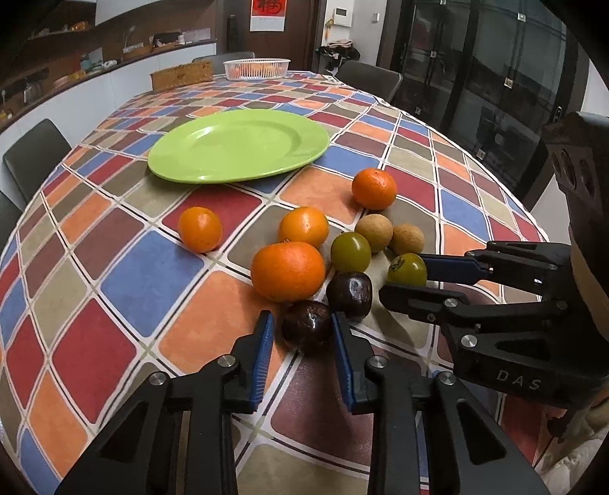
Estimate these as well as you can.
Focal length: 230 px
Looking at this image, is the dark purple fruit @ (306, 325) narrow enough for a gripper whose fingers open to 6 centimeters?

Yes

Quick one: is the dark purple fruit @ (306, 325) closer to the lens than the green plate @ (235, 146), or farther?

Closer

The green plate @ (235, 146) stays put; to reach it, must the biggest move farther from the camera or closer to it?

Farther

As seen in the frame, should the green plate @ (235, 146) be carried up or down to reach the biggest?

Down

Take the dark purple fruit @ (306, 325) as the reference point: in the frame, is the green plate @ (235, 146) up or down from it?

Up

